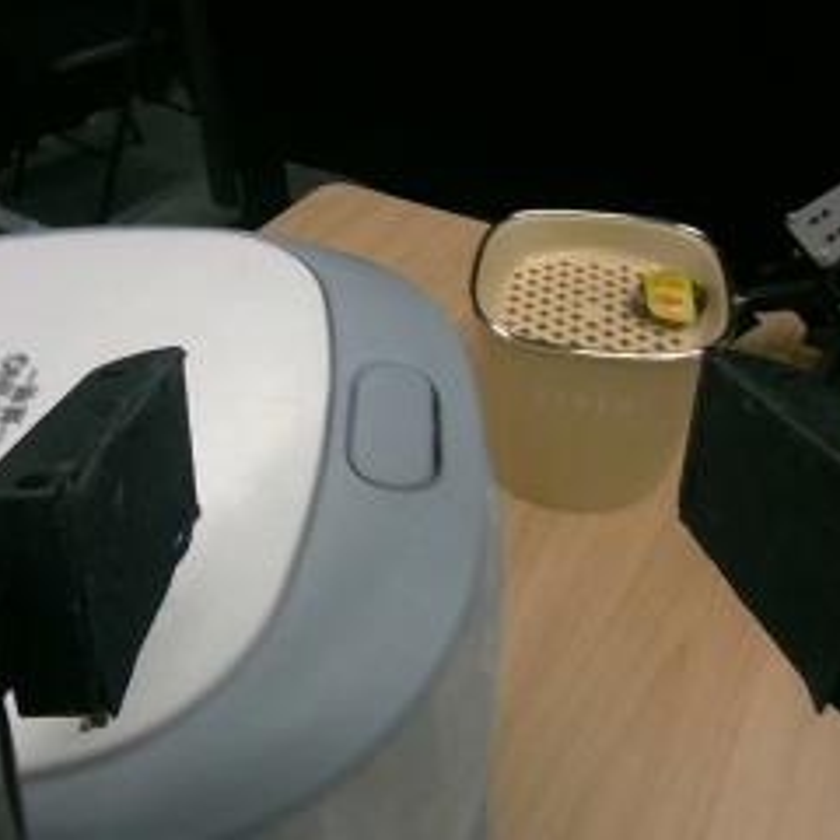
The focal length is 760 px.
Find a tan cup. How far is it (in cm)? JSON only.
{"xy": [586, 365], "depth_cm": 38.7}
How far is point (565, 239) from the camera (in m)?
0.485
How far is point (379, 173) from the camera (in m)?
1.456
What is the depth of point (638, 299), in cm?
45.5
